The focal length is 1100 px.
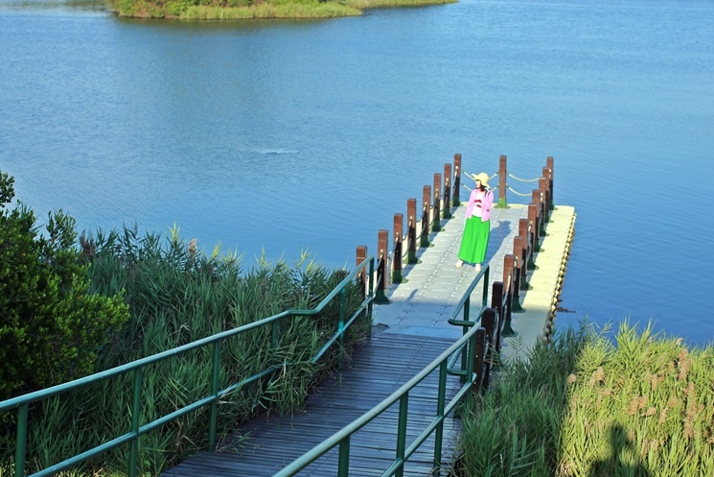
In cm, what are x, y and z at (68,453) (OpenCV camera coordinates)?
(-195, 145, 743)

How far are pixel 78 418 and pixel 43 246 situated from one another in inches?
61.5

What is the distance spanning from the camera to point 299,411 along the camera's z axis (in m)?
8.92

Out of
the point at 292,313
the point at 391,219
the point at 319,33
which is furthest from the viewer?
the point at 319,33

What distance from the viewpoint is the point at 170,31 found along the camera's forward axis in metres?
67.4

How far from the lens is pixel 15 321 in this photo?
25.0ft

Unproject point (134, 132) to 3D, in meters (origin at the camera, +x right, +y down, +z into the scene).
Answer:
(-6.71, -3.18, 33.12)

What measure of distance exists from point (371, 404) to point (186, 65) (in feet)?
136

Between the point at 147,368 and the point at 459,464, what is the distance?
2.46 m

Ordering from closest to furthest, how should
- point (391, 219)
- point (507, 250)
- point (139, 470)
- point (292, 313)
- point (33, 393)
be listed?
point (33, 393)
point (139, 470)
point (292, 313)
point (507, 250)
point (391, 219)

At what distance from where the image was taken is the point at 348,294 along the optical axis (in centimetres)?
1112

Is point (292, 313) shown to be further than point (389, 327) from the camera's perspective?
No

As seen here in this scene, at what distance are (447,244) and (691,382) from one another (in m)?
11.0

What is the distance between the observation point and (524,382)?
9.52 metres

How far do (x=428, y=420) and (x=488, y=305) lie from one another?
6.02 m

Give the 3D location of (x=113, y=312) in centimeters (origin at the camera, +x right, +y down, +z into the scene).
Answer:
(-181, 55, 817)

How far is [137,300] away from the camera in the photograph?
1048cm

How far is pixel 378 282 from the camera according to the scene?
15.3 m

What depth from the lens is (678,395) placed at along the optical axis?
8856 millimetres

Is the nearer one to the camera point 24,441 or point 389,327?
point 24,441

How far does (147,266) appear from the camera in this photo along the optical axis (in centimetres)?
1133

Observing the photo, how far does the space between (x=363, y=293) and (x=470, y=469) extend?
496cm

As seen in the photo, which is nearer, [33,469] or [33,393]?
[33,393]
